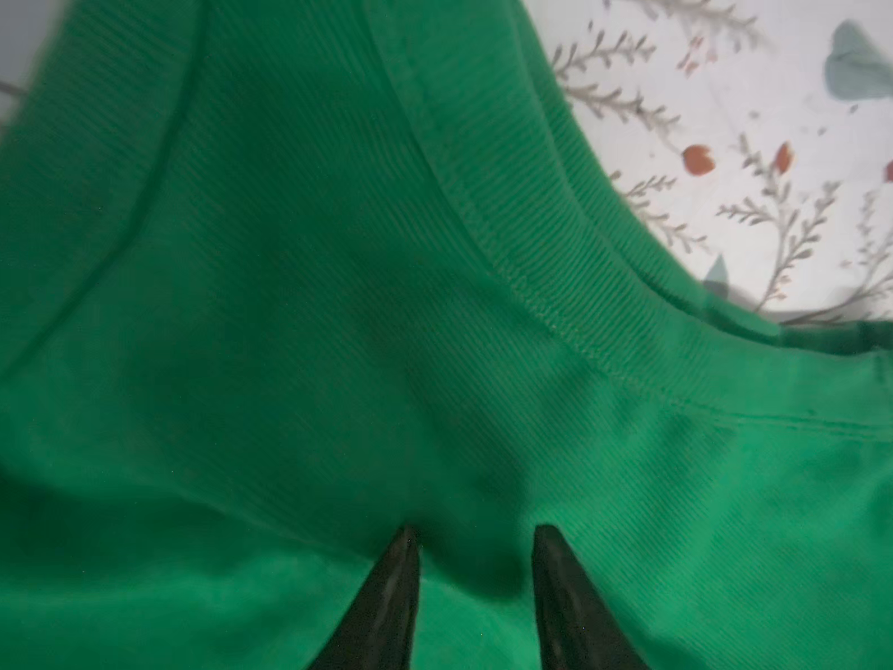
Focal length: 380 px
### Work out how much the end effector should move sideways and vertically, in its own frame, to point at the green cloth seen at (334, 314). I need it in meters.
Left: 0.033m and up: 0.053m

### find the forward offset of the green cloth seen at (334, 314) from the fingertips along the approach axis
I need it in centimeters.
1.8cm

